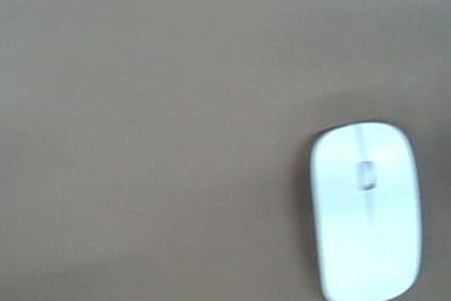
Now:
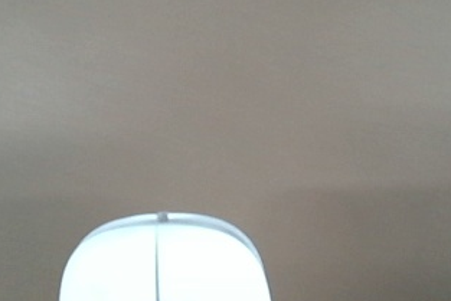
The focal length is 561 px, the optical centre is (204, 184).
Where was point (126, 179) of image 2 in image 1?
out of view
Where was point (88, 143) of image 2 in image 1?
out of view
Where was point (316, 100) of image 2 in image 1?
out of view
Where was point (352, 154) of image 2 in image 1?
out of view
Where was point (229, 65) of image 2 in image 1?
out of view
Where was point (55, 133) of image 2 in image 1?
out of view
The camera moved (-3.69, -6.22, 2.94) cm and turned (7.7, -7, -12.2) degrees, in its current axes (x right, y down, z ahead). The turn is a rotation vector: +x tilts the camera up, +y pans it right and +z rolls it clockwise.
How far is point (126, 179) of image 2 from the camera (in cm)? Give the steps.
Match in image 1: out of view, so can't triangulate
Depth by eye ≈ 28.9 cm
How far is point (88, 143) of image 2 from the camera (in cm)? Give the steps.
Match in image 1: out of view, so can't triangulate
Depth by eye ≈ 28.9 cm
